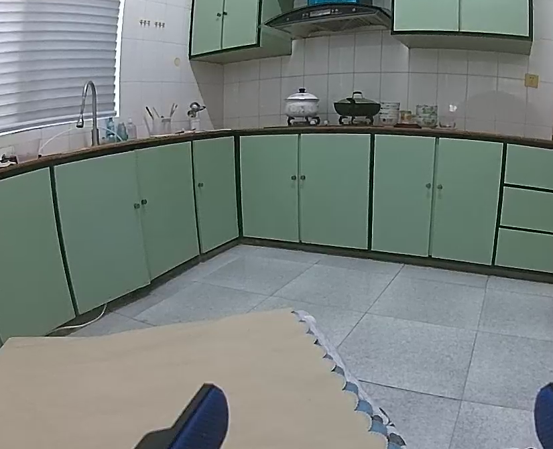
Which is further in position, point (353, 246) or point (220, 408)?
point (353, 246)

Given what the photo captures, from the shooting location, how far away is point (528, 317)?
1.559 metres

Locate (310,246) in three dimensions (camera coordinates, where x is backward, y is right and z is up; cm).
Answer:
(-265.1, 22.0, -14.0)

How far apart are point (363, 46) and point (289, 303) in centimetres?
190.2

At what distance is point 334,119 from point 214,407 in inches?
115.95

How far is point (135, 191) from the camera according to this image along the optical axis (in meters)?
2.041

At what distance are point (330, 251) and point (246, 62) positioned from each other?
1.768 m

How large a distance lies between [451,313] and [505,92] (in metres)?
1.578

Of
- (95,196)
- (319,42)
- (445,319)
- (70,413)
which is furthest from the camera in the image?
(319,42)

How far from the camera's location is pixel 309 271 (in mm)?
2317

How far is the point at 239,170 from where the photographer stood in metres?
2.803

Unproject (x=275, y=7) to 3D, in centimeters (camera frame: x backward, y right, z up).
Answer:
(-273.6, -9.5, 159.0)

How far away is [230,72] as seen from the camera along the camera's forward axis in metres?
3.338

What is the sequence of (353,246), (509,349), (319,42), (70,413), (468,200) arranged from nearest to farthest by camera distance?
1. (70,413)
2. (509,349)
3. (468,200)
4. (353,246)
5. (319,42)

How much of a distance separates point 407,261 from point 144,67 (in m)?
2.199

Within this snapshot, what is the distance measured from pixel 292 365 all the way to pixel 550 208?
76.10 inches

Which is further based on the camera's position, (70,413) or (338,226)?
(338,226)

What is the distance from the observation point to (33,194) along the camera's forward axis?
1550mm

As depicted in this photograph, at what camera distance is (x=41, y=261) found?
160.9 cm

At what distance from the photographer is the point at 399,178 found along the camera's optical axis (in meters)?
2.234

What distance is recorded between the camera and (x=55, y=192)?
1.651m

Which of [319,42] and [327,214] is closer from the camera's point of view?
[327,214]

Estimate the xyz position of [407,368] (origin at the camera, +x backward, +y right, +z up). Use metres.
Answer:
(-1.312, 0.445, -0.498)
